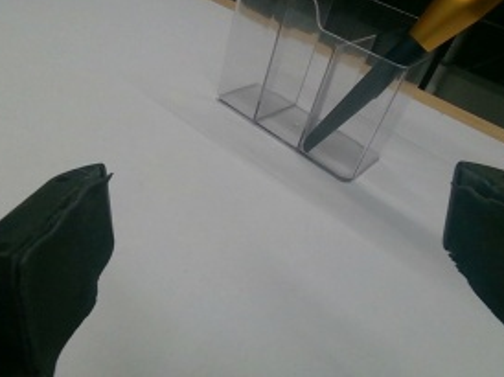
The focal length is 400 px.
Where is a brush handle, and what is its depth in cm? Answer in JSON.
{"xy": [405, 52], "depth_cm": 23.7}
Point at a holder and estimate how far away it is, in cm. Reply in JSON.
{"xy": [313, 32], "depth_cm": 24.3}
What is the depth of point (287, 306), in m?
0.18
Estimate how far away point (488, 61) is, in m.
1.47
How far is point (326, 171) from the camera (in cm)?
27.4
